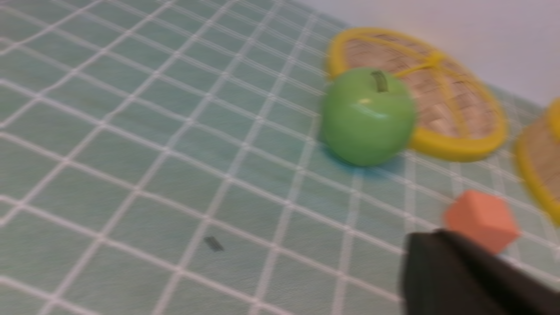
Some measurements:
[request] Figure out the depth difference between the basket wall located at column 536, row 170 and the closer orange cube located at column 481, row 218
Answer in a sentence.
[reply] The basket wall located at column 536, row 170 is more remote from the camera than the orange cube located at column 481, row 218 by 111 millimeters.
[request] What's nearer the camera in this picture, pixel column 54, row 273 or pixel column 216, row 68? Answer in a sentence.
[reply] Depth-wise, of pixel column 54, row 273 and pixel column 216, row 68, the nearer is pixel column 54, row 273.
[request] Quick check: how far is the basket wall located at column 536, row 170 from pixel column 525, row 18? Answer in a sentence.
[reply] As the crow flies, the basket wall located at column 536, row 170 to pixel column 525, row 18 is 221 millimeters.
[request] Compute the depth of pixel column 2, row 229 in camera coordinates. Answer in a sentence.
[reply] Pixel column 2, row 229 is at a depth of 212 millimeters.
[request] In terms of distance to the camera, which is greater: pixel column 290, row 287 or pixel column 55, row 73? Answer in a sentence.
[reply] Between pixel column 290, row 287 and pixel column 55, row 73, the object deeper in the scene is pixel column 55, row 73.
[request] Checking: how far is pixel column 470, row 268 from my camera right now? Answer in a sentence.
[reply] Along the camera's viewing axis, pixel column 470, row 268 is 92 millimeters out.
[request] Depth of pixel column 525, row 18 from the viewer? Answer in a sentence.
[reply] In camera coordinates, pixel column 525, row 18 has a depth of 505 millimeters.
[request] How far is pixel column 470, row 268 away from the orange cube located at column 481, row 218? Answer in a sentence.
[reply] The vector from pixel column 470, row 268 to the orange cube located at column 481, row 218 has a length of 230 millimeters.
